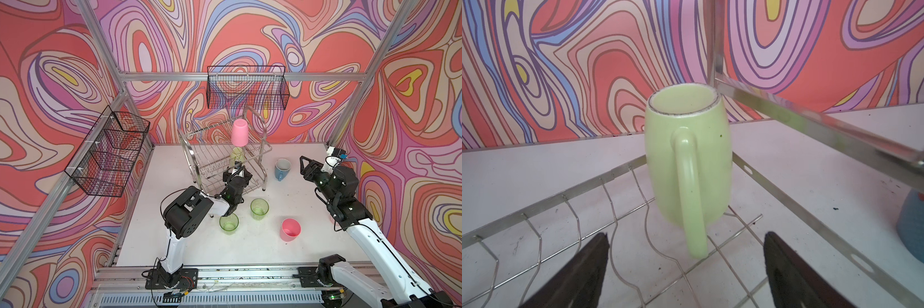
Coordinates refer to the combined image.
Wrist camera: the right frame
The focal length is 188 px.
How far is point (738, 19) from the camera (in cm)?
34.1
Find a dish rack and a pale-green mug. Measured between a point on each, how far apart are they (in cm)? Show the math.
Dish rack: at (822, 127), depth ≈ 11.2 cm
Pale-green mug: at (685, 161), depth ≈ 12.3 cm
Difference in the image plane ≈ 8.4 cm
Depth difference = 12.3 - 11.2 = 1.1 cm
Distance = √(difference in the image plane² + depth difference²) = √(8.4² + 1.1²) = 8.5 cm
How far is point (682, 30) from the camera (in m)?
0.34
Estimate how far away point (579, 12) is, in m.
0.32
